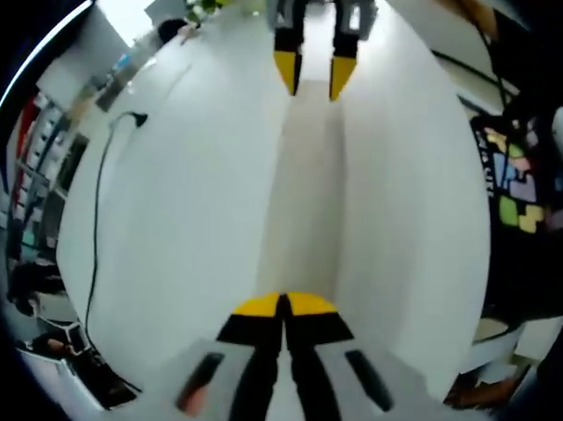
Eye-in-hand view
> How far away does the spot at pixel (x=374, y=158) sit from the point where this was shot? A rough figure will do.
about 17 centimetres
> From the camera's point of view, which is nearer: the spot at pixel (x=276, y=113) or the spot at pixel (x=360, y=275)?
the spot at pixel (x=360, y=275)
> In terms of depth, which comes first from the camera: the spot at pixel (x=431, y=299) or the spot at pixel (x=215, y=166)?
the spot at pixel (x=431, y=299)
